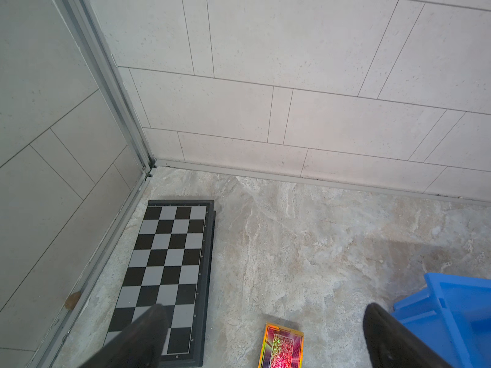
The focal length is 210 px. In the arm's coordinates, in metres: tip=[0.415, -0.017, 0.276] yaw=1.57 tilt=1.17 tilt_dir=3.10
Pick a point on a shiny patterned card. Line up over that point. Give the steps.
Shiny patterned card: at (281, 355)
Going straight down, the gripper lands at: (252, 352)
Gap right in the picture ≈ 0.040 m
Gap up in the picture ≈ -0.004 m
Picture right, in the arm's axes = (cos(yaw), sin(yaw)) = (cos(1.57), sin(1.57)) = (0.001, 1.000)
Picture up, in the arm's axes = (-sin(yaw), cos(yaw)) = (-1.000, 0.001)
Move = gap right × picture right + gap up × picture up = 0.040 × (0.001, 1.000) + (-0.004) × (-1.000, 0.001) = (0.004, 0.040) m
New position = tip + move = (0.415, -0.017) + (0.004, 0.040) = (0.419, 0.023) m
Distance to move = √(0.004² + 0.040²) = 0.040 m
Lined up already (within 0.02 m)? 0.040 ≥ 0.02, so no
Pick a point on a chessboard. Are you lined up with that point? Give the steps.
Chessboard: at (168, 270)
Going straight down, the gripper lands at: (252, 352)
Gap right in the picture ≈ -0.136 m
Gap up in the picture ≈ 0.093 m
Picture right, in the arm's axes = (cos(yaw), sin(yaw)) = (cos(1.57), sin(1.57)) = (0.001, 1.000)
Picture up, in the arm's axes = (-sin(yaw), cos(yaw)) = (-1.000, 0.001)
Move = gap right × picture right + gap up × picture up = -0.136 × (0.001, 1.000) + 0.093 × (-1.000, 0.001) = (-0.093, -0.136) m
New position = tip + move = (0.415, -0.017) + (-0.093, -0.136) = (0.322, -0.153) m
Distance to move = √((-0.093)² + (-0.136)²) = 0.165 m
Lined up (within 0.02 m)? 0.165 ≥ 0.02, so no
